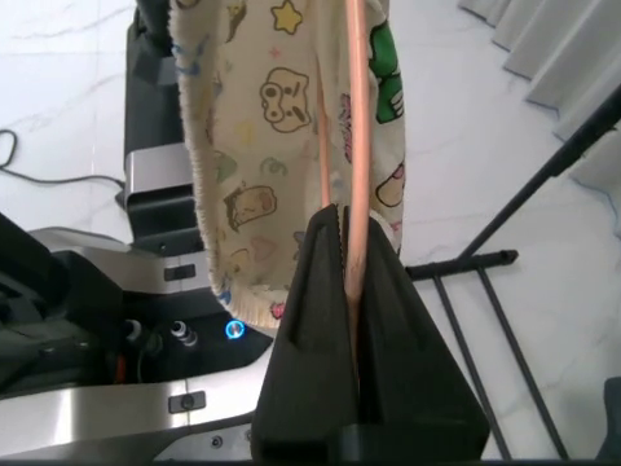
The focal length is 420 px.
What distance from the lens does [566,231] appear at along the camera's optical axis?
4.364 feet

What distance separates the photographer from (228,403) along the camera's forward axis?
0.309 m

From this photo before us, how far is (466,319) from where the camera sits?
1.146 meters

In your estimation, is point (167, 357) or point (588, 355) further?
point (588, 355)

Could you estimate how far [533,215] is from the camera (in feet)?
4.414

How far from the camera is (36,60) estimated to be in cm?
130.8

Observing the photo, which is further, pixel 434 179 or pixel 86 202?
pixel 434 179

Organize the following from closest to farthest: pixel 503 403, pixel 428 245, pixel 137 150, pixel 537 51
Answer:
pixel 137 150
pixel 503 403
pixel 428 245
pixel 537 51

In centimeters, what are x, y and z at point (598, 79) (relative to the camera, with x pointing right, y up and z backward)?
(93.7, 49.9, -134.7)

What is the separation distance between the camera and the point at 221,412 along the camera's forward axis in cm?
30.6

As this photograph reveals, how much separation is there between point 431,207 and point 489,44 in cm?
90.2

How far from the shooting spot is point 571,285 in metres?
1.235

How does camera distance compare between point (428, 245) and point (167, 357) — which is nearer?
point (167, 357)

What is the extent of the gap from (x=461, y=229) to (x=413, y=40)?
0.882 meters

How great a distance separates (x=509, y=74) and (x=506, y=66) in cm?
3.9

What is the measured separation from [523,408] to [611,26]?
3.893ft

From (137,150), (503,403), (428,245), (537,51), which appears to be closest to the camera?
(137,150)

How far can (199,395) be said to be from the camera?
310 mm

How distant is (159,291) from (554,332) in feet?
3.829

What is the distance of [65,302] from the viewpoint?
0.812 ft

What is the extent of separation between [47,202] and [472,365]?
1.180 meters

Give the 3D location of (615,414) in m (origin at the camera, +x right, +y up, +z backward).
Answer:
(0.543, -0.324, -0.735)

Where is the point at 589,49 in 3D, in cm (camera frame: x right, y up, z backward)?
(92.5, 60.7, -137.3)
